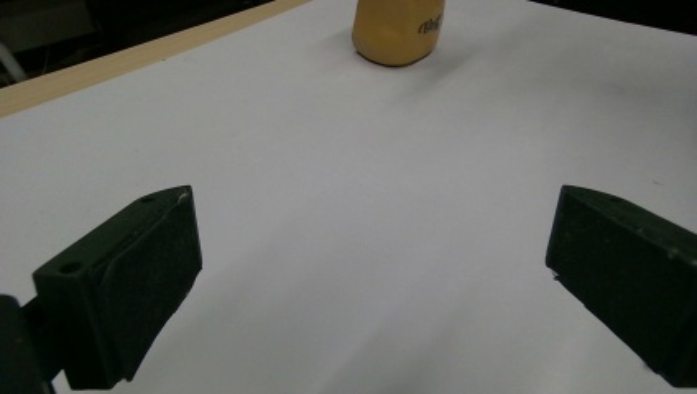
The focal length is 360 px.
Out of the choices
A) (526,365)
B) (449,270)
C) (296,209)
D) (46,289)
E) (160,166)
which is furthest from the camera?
(160,166)

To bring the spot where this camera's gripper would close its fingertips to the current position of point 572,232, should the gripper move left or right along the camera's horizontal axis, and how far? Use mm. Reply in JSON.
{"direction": "right", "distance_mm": 45}

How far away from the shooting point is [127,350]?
2.64 inches

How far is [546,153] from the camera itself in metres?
0.24

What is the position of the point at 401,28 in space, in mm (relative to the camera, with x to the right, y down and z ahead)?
(44, -139, 293)

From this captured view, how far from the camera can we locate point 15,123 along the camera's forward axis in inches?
10.03

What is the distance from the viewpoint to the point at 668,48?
361mm

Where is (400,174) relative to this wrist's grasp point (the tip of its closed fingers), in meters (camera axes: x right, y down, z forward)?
(0.023, -0.016, 0.112)

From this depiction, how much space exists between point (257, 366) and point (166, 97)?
23.0cm

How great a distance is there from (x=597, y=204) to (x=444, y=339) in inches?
3.69

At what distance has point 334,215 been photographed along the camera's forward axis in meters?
0.20

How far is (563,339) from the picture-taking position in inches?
6.02

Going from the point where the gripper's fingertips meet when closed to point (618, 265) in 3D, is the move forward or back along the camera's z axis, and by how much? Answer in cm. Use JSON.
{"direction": "back", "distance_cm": 3.7}

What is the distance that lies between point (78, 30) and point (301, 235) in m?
1.48

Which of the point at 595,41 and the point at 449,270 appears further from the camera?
the point at 595,41

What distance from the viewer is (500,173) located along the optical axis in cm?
22.6

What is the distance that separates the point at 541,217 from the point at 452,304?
0.08 meters

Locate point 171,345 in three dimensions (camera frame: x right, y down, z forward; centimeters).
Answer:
(-7.4, 6.2, 14.8)

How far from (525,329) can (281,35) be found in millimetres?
341

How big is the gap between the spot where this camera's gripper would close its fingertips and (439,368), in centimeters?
8.0

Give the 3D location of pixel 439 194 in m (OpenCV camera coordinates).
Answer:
(0.054, -0.002, 0.212)

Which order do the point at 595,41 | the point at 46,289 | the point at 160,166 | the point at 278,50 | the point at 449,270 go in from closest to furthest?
1. the point at 46,289
2. the point at 449,270
3. the point at 160,166
4. the point at 278,50
5. the point at 595,41

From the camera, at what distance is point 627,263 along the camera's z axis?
7.3cm

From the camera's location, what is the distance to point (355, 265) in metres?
0.18

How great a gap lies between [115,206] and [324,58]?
0.712ft

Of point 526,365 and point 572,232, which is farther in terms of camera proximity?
point 526,365

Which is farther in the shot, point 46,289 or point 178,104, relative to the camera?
point 178,104
